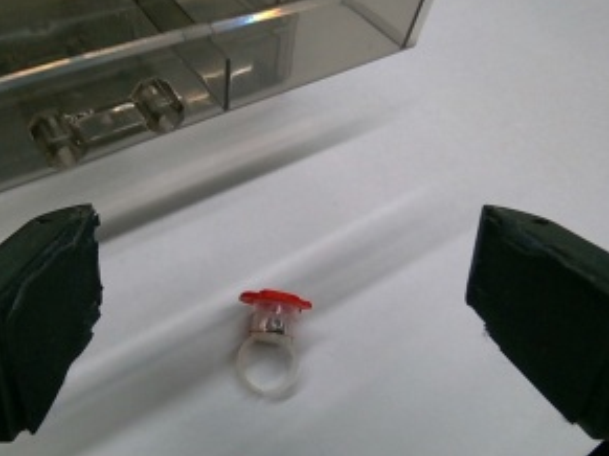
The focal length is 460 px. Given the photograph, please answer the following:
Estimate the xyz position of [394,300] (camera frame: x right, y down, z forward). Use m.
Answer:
(0.034, 0.028, 0.178)

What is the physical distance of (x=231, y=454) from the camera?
137mm

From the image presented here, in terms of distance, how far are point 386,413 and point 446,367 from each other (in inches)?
1.14

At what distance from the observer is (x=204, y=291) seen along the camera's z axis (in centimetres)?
16.8

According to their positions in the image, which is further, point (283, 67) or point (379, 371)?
point (379, 371)

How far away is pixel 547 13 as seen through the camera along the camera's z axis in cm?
34.0

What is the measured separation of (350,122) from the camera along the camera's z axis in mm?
239

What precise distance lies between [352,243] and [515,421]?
0.083m

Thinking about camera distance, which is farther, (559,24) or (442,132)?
(559,24)

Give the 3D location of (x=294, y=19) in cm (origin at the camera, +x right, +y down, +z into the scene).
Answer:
(-0.3, -5.6, 12.2)

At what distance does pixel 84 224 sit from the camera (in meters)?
0.088

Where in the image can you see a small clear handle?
(107,122)

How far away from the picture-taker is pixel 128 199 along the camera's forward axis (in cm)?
18.9

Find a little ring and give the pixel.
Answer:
(273, 342)

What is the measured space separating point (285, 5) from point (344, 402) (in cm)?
12.2

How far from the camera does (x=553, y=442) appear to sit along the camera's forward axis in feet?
0.507

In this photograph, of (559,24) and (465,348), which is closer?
(465,348)

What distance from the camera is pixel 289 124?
0.764 feet
